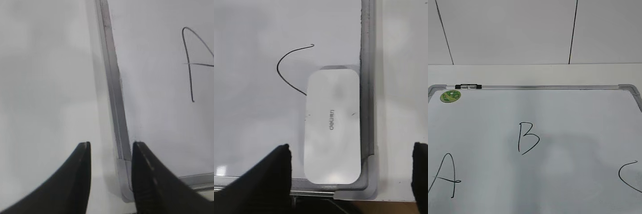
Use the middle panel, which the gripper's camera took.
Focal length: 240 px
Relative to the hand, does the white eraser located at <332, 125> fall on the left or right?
Left

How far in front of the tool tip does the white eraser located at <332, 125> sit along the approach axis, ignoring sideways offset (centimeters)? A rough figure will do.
About 13 cm

